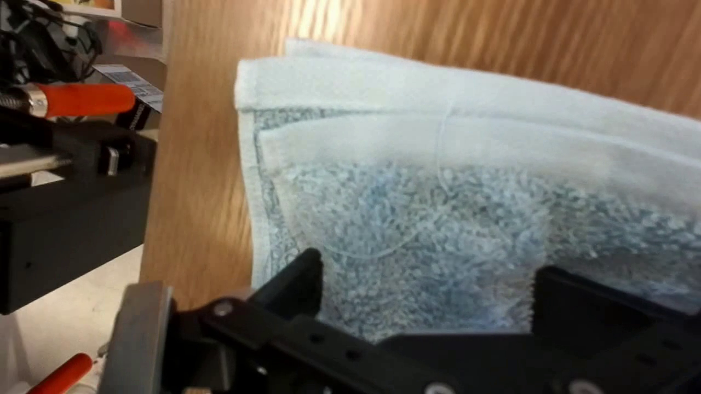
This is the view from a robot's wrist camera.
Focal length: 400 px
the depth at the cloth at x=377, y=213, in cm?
13.4 centimeters
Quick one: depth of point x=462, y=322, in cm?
14.1 centimeters
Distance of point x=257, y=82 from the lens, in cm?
12.9 centimeters
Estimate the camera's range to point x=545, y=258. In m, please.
0.129 meters
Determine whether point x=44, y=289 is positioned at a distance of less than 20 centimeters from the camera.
nope
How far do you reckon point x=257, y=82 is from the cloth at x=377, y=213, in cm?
5.8 centimeters
